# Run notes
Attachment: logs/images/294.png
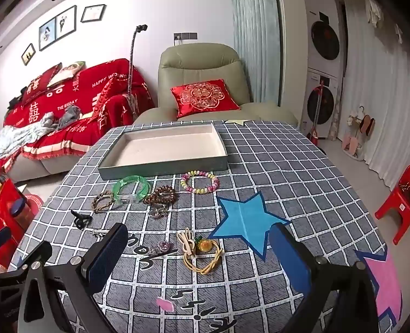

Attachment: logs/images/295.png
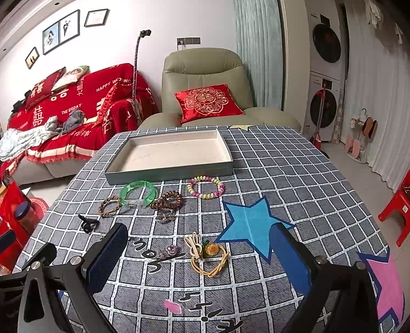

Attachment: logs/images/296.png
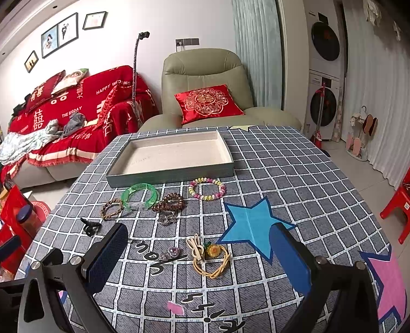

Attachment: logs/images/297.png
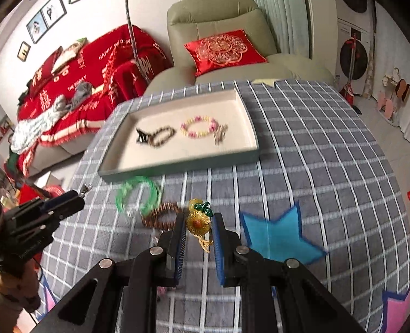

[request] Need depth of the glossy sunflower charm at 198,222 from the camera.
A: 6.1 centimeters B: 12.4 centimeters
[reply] B
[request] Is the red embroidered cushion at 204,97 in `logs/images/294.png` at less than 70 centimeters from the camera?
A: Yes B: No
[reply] B
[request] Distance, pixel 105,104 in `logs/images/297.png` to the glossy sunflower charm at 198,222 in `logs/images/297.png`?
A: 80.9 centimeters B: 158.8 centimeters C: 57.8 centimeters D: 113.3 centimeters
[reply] D
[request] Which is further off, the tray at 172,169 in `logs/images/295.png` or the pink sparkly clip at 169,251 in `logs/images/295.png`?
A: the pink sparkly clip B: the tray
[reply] B
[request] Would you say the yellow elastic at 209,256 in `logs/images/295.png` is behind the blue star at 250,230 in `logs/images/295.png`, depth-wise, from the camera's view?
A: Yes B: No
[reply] B
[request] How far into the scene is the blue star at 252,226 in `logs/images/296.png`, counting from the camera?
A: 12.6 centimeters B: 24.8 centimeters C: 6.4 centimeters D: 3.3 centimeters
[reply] B
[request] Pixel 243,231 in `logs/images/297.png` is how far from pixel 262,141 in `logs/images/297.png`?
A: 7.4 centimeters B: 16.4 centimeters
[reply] B
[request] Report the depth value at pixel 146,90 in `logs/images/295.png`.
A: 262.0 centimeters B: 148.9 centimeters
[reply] B
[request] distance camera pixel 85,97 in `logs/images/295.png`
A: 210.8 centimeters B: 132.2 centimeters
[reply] B
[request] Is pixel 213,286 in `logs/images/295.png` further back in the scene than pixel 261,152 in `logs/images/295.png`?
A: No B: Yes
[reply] A
